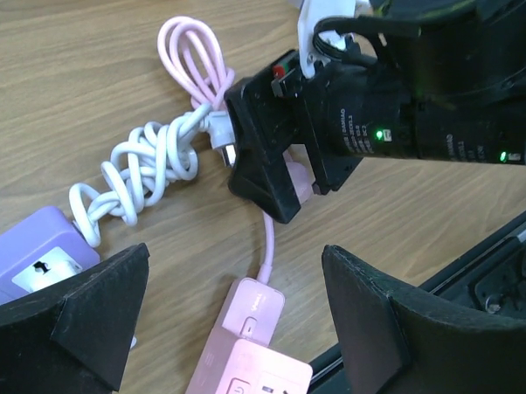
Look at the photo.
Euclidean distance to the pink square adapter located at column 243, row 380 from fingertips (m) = 0.104
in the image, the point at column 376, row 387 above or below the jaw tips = below
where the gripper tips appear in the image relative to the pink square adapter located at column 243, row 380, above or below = above
